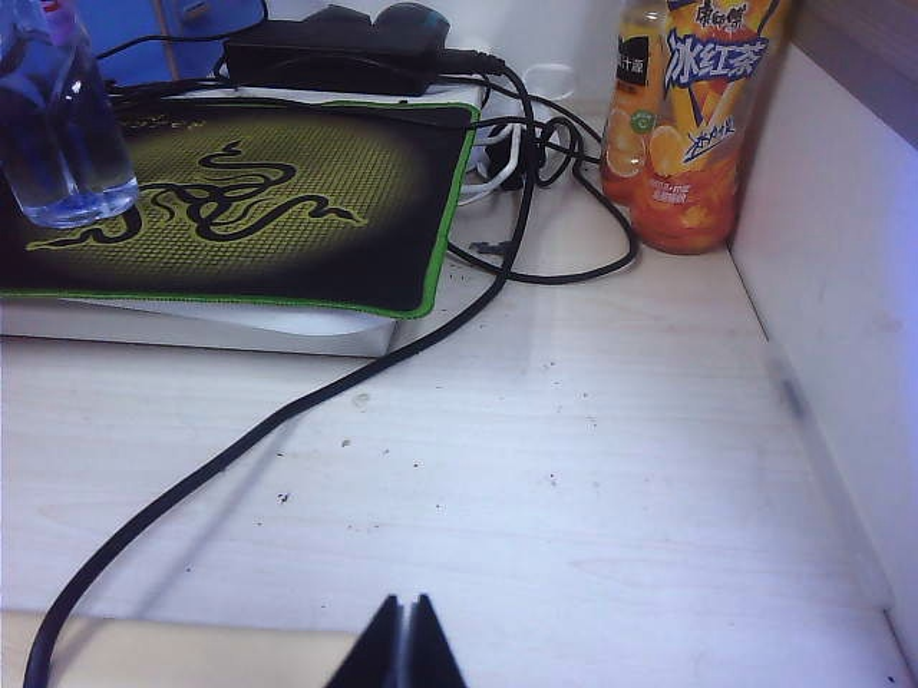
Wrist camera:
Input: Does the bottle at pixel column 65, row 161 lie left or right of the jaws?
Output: left
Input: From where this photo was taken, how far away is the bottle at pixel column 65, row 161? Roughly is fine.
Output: approximately 12 in
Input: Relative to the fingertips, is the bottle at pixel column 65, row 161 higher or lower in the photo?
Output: higher
